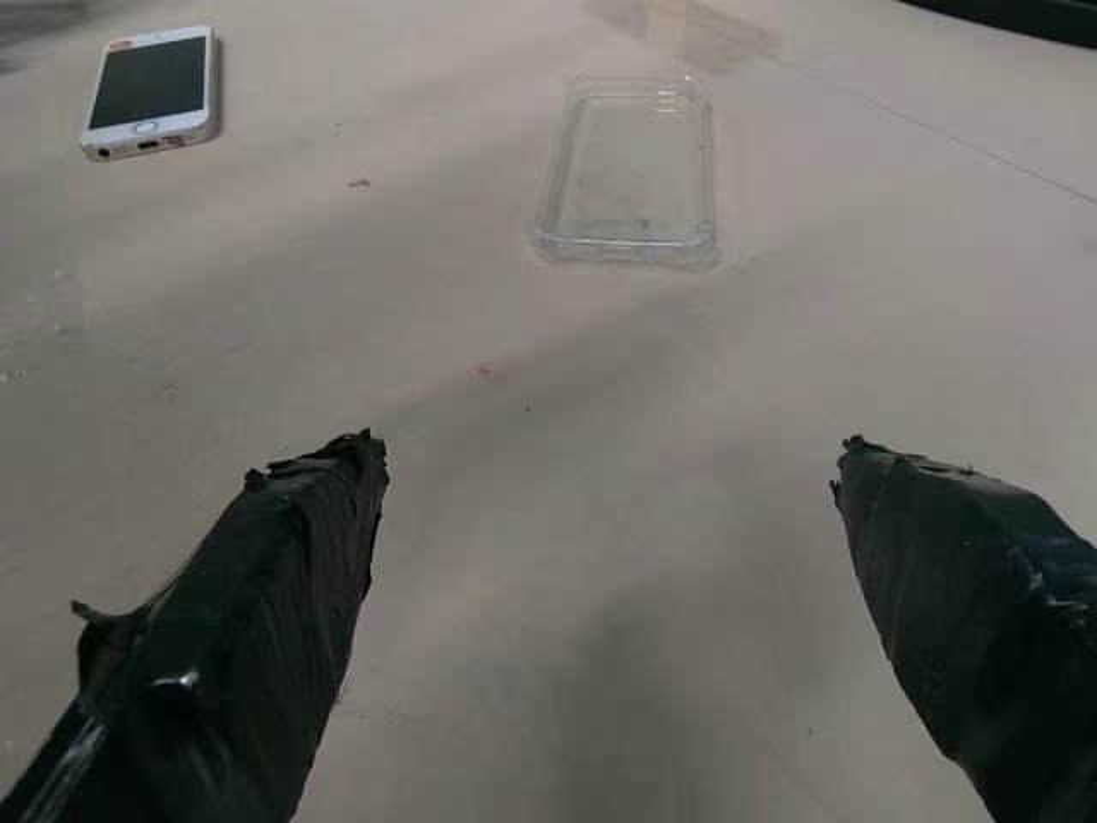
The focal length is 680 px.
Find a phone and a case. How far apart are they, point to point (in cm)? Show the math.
Phone: at (149, 90), depth: about 32.1 cm
Case: at (626, 167), depth: about 25.6 cm
Gap in the image plane: about 22.9 cm
Depth gap = 32.1 - 25.6 = 6.5 cm
Total distance = sqrt(gap in the image plane^2 + depth gap^2) = sqrt(22.9^2 + 6.5^2) = 23.8 cm
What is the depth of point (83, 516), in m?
0.174
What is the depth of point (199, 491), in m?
0.176
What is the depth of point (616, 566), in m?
0.150
